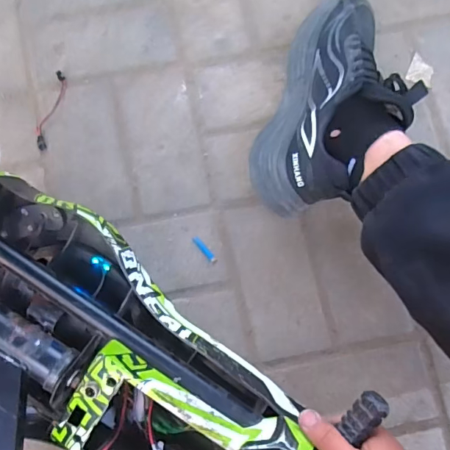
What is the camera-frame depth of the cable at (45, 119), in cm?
54.4
